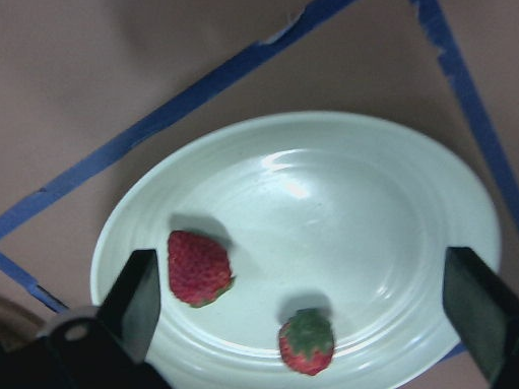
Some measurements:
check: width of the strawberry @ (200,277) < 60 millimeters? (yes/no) yes
